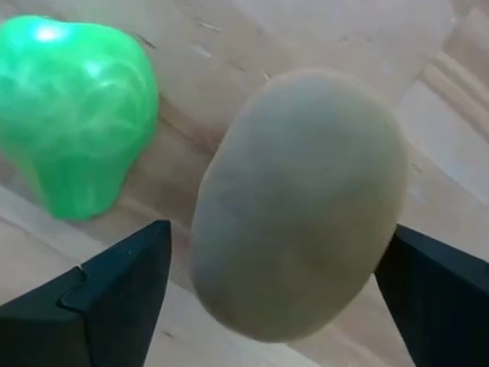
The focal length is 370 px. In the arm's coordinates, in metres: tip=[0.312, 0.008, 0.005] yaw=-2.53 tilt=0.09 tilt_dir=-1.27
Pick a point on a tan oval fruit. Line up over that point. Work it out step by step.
Tan oval fruit: at (303, 189)
Going straight down, the gripper lands at: (277, 231)
Gap right in the picture ≈ 0.002 m
Gap up in the picture ≈ 0.022 m
Picture right, in the arm's axes = (cos(yaw), sin(yaw)) = (cos(-2.53), sin(-2.53)) = (-0.819, -0.574)
Picture up, in the arm's axes = (-sin(yaw), cos(yaw)) = (0.574, -0.819)
Move = gap right × picture right + gap up × picture up = 0.002 × (-0.819, -0.574) + 0.022 × (0.574, -0.819) = (0.011, -0.019) m
Target = tip + move = (0.312, 0.008) + (0.011, -0.019) = (0.323, -0.011) m
Distance to move = √(0.011² + (-0.019)²) = 0.022 m
Lined up to begin with (within 0.02 m)? 0.022 ≥ 0.02, so no
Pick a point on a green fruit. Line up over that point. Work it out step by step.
Green fruit: at (67, 94)
Going straight down, the gripper lands at: (277, 231)
Gap right in the picture ≈ -0.055 m
Gap up in the picture ≈ 0.041 m
Picture right, in the arm's axes = (cos(yaw), sin(yaw)) = (cos(-2.53), sin(-2.53)) = (-0.819, -0.574)
Picture up, in the arm's axes = (-sin(yaw), cos(yaw)) = (0.574, -0.819)
Move = gap right × picture right + gap up × picture up = -0.055 × (-0.819, -0.574) + 0.041 × (0.574, -0.819) = (0.069, -0.002) m
Target = tip + move = (0.312, 0.008) + (0.069, -0.002) = (0.381, 0.006) m
Distance to move = √(0.069² + (-0.002)²) = 0.069 m
Lined up to begin with (within 0.02 m)? 0.069 ≥ 0.02, so no
